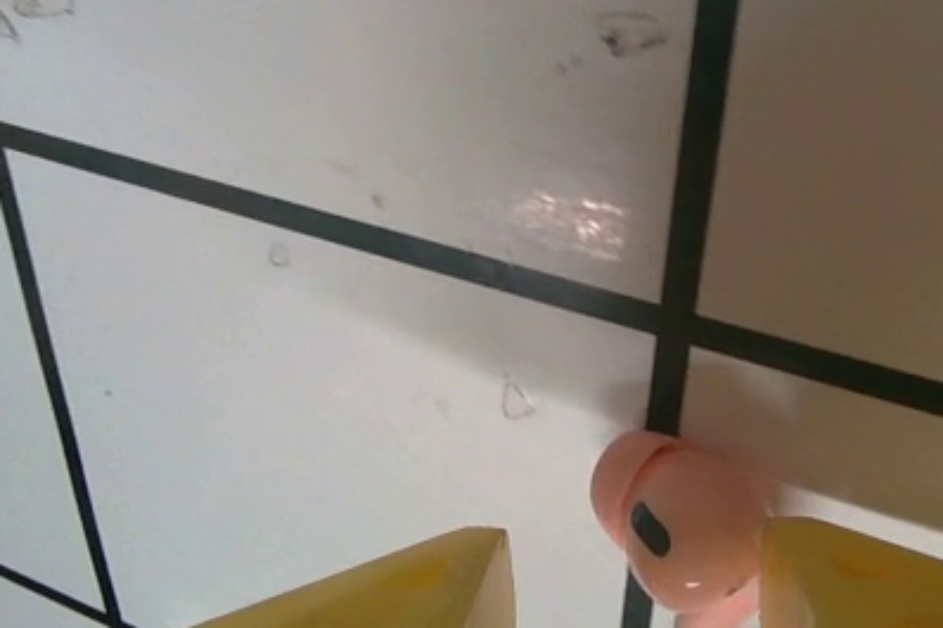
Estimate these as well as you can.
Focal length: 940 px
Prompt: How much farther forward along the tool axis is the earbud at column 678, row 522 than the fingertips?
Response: 0.6 centimeters.

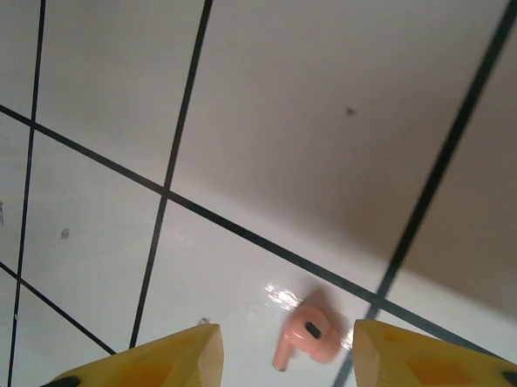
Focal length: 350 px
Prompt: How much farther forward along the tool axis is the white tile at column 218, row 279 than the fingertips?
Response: 5.1 centimeters.

